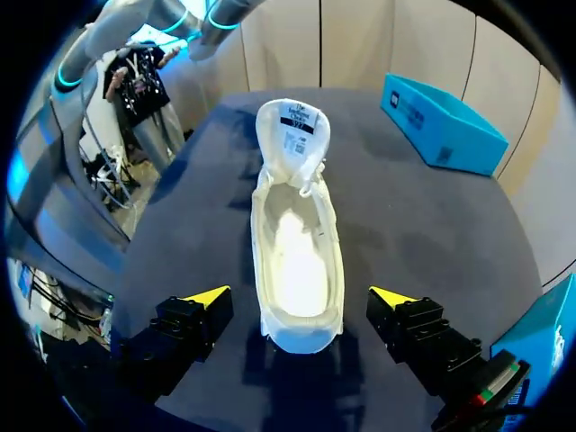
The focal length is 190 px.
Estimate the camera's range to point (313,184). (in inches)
7.1
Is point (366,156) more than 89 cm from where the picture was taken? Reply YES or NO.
NO
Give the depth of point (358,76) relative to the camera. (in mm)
1234
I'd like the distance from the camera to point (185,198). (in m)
0.318
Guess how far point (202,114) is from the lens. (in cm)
162.5
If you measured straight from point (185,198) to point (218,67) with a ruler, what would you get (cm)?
176.0
